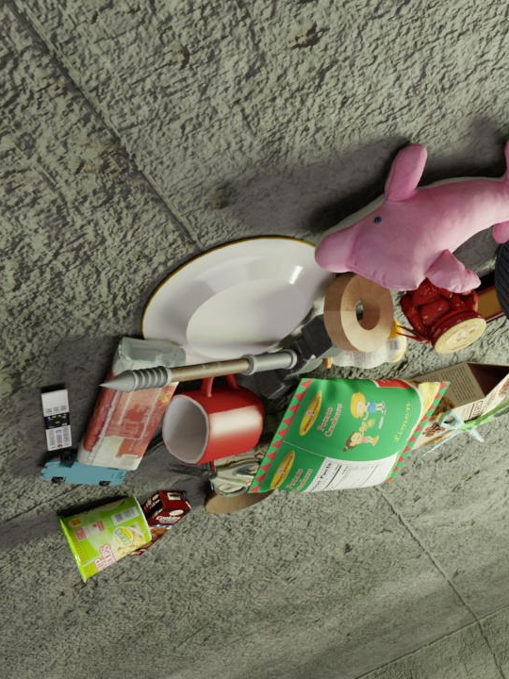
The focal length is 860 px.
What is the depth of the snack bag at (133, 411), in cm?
102.3
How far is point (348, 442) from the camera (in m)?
1.133
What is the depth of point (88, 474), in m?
1.101
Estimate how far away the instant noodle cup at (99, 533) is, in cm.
123.0
